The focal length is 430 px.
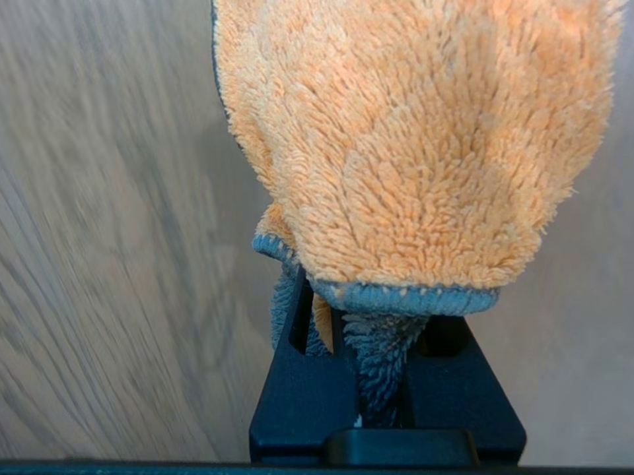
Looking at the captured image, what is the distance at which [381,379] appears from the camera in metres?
0.084

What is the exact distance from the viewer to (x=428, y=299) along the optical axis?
0.072m

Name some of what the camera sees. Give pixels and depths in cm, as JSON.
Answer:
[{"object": "orange cloth", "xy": [419, 144], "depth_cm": 6.5}]

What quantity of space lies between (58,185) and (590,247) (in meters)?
0.332

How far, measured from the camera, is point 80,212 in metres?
0.286

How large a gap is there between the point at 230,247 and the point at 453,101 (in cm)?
23.7

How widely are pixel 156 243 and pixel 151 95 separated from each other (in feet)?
0.327

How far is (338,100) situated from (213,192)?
0.211m

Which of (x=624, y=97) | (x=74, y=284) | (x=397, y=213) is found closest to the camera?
(x=397, y=213)

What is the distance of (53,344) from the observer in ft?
1.170

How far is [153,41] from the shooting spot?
0.223 meters

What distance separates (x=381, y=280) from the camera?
0.072 meters

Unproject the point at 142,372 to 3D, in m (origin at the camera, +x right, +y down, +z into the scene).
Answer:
(-0.148, 0.115, 0.363)

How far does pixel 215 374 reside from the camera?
356 mm

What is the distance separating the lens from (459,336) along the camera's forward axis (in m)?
0.089

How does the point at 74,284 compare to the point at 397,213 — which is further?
the point at 74,284

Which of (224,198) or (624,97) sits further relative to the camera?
(224,198)

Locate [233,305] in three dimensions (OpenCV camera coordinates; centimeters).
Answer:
(-6.1, 5.0, 31.4)
